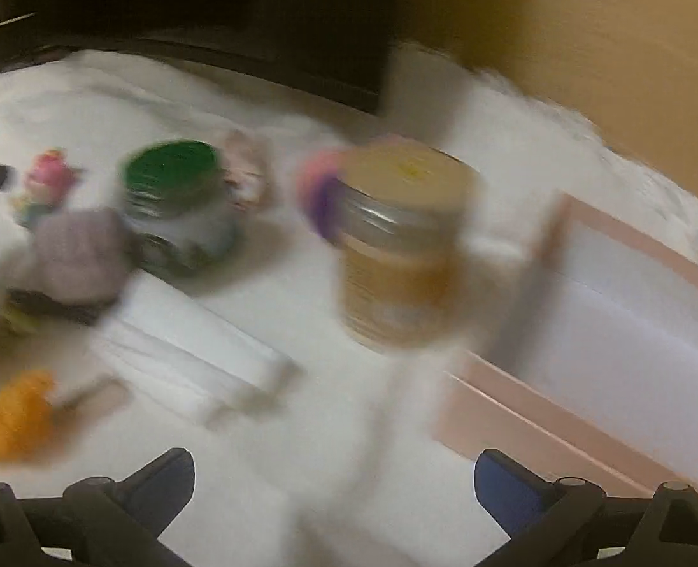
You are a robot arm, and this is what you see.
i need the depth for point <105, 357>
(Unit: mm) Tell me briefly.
It's about 245 mm away.
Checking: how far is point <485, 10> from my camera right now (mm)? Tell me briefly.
I'd say 378 mm.
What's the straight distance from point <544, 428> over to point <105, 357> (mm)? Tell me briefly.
Roughly 235 mm.
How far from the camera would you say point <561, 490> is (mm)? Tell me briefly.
About 87 mm from the camera.
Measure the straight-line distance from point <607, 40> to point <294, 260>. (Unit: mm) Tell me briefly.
324 mm
